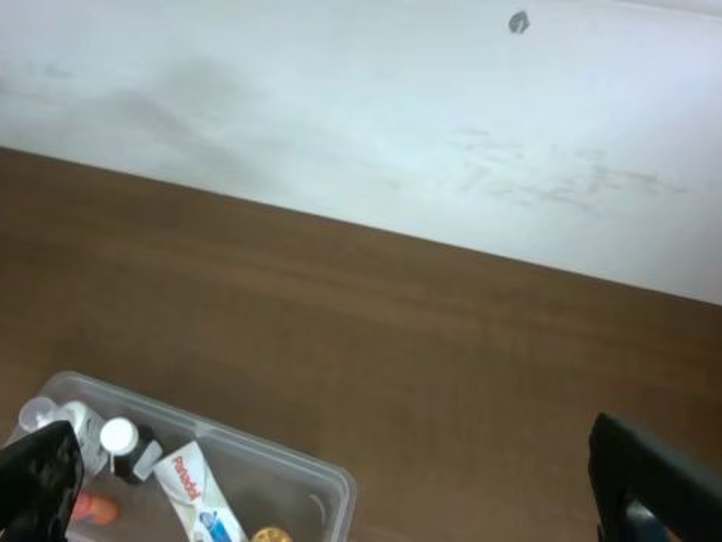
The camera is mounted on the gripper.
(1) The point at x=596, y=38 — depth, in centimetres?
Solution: That's 46.0 centimetres.
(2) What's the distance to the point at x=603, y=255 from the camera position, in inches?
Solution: 27.3 inches from the camera.
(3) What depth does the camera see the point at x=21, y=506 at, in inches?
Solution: 2.6 inches from the camera.
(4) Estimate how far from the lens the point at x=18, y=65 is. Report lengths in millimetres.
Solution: 602 millimetres or so.
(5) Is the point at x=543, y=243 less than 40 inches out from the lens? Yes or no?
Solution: yes
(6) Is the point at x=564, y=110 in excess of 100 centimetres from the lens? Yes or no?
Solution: no
